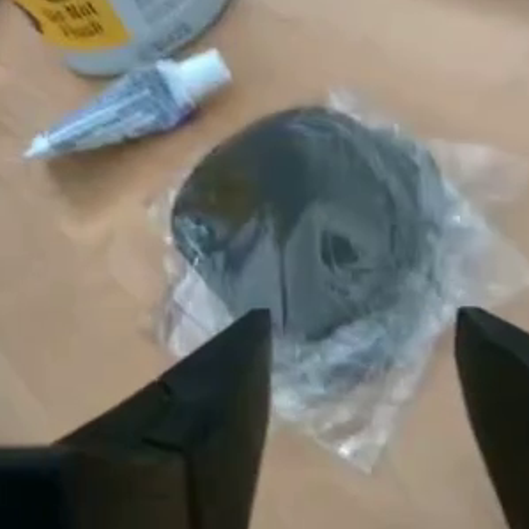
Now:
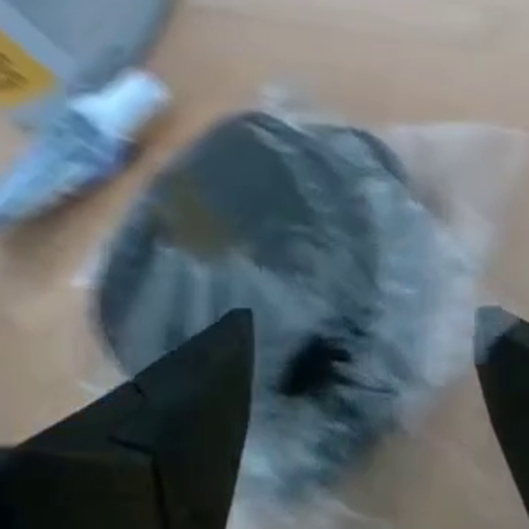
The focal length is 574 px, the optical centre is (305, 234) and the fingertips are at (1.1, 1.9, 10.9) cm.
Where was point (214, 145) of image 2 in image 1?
[281, 128]
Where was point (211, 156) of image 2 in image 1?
[278, 137]
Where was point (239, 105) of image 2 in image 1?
[292, 96]
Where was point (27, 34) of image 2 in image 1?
out of view
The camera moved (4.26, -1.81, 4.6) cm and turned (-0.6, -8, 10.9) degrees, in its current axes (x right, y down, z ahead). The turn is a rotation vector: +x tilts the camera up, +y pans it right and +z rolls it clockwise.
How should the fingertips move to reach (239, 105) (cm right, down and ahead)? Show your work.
In image 1: (292, 96)
Lens distortion: small
Corrected for the turn = (292, 96) rotated by (0.6, 8, -10.9) degrees = (345, 87)
Parallax in x = 345 - 239 = 106 px
Pixels from centre = 345 - 305 = 40 px
Depth = (focal length * move right - pixels from centre * move ahead) / parallax = (574 * 4.26 - 40 * 4.6) / 106 = (2445.24 - 184) / 106 = 2261.24 / 106 = 21.3 cm
Right of the camera = (x - centre x) * depth / focal length = (239 - 305) * 21.3 / 574 = -2.4 cm
Down from the camera = (y - centre y) * depth / focal length = (105 - 234) * 21.3 / 574 = -4.8 cm
From the fingertips = (right, down, depth) - fingertips = (-2.4, -4.8, 21.3) - (1.1, 1.9, 10.9) = (-3.5, -6.7, 10.4) cm
Between the fingers? no
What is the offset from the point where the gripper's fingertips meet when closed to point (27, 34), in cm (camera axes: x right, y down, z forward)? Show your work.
In image 1: out of view, so can't triangulate
Depth by eye ~ 22.1 cm
Right of the camera = (x - centre x) * depth / focal length = (27 - 305) * 22.1 / 574 = -10.7 cm
Down from the camera = (y - centre y) * depth / focal length = (34 - 234) * 22.1 / 574 = -7.7 cm
From the fingertips = (right, down, depth) - fingertips = (-10.7, -7.7, 22.1) - (1.1, 1.9, 10.9) = (-11.8, -9.6, 11.2) cm
Between the fingers? no
